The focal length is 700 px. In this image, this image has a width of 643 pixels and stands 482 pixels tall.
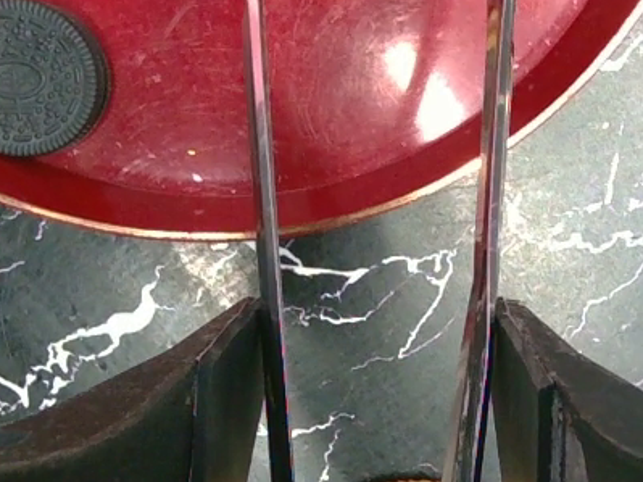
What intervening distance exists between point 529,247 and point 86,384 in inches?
6.08

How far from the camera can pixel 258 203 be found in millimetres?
215

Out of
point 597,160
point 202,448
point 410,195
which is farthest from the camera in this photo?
point 597,160

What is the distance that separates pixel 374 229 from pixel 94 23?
0.349 feet

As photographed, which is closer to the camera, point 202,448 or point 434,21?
point 202,448

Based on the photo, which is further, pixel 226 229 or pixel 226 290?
pixel 226 290

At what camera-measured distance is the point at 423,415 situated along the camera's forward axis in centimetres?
24.3

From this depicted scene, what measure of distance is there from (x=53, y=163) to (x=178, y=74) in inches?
1.83

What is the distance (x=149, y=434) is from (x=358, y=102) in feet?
0.515

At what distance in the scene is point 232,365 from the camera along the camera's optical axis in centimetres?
11.9

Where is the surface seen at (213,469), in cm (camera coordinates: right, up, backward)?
(-1.6, -3.4, -10.7)

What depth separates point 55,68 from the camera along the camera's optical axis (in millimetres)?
209

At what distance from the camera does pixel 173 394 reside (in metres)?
0.094

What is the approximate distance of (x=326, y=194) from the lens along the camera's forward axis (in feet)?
0.717

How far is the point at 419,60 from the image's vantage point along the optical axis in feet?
0.720

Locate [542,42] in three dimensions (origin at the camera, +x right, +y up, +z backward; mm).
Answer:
(71, 64, -218)

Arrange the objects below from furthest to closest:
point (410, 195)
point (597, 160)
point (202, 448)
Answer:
point (597, 160), point (410, 195), point (202, 448)

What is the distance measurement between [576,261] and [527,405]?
152mm

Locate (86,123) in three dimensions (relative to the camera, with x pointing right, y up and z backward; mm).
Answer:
(-68, 34, -214)

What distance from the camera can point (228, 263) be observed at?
23.5 cm

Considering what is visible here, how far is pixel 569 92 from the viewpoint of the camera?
19.8cm

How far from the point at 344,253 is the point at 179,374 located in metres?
0.136
